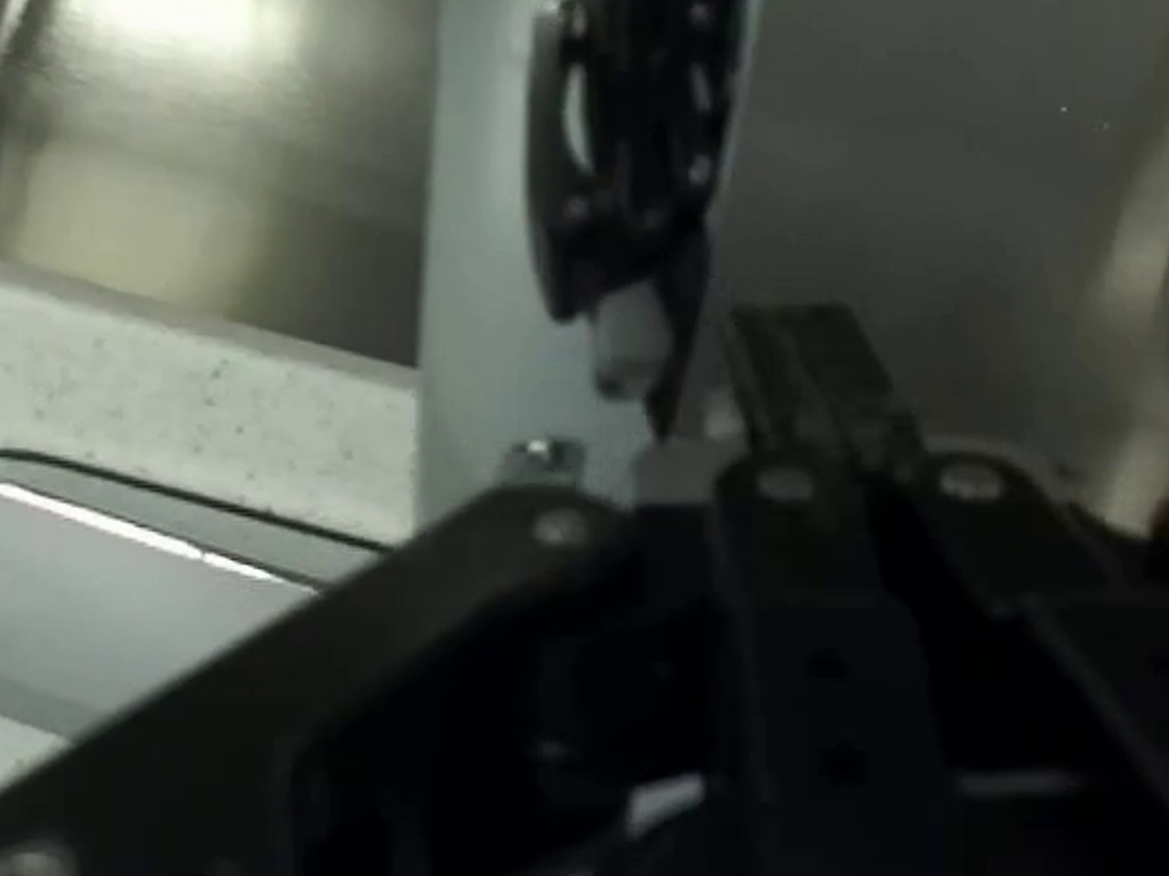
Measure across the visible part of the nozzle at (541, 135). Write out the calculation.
Real size: about 2.6 cm
Endpoints: (433, 125), (732, 155)
Size in pixels = sqrt((732 - 433)^2 + (155 - 125)^2) = 301 px
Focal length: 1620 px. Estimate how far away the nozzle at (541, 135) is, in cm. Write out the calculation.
Depth = focal length * real size / size in pixels = 1620 * 2.6 / 301 = 14.0 cm
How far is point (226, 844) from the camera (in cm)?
9.0
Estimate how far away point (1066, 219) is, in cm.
44.5
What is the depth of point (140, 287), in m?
0.351
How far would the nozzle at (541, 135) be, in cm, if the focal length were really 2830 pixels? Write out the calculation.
Depth = focal length * real size / size in pixels = 2830 * 2.6 / 301 = 24.4 cm
